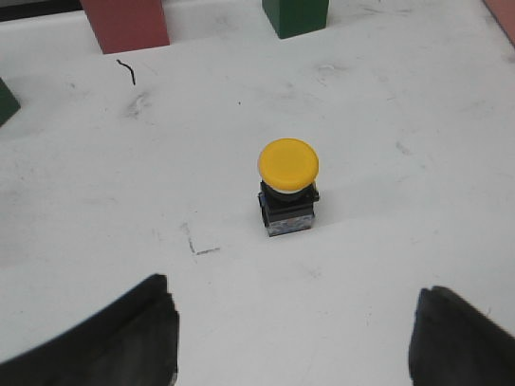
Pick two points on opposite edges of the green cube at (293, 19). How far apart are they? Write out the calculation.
True size ≈ 5.3 cm
Endpoints: (269, 19), (325, 19)
Size in pixels = 325 - 269 = 56 px
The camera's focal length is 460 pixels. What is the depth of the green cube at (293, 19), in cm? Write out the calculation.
Depth = focal length · true size / size in pixels = 460 · 5.3 / 56 = 43.5 cm
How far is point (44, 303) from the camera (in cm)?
31.2
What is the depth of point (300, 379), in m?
0.30
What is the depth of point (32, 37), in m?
0.43
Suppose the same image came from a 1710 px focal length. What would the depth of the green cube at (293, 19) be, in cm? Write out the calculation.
Depth = focal length · true size / size in pixels = 1710 · 5.3 / 56 = 161.8 cm
